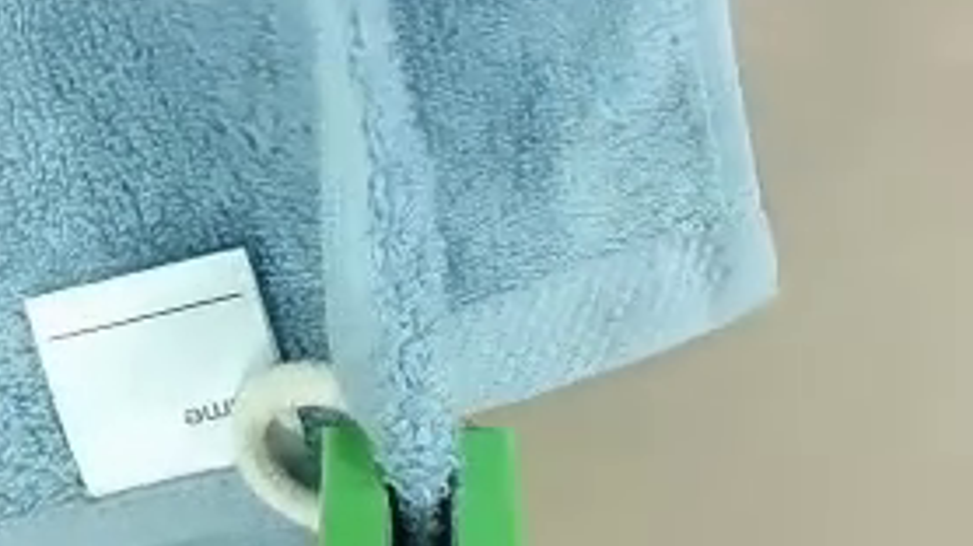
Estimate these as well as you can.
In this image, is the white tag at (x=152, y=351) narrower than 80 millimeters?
yes
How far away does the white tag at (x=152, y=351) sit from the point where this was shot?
Depth: 18.8 centimeters.
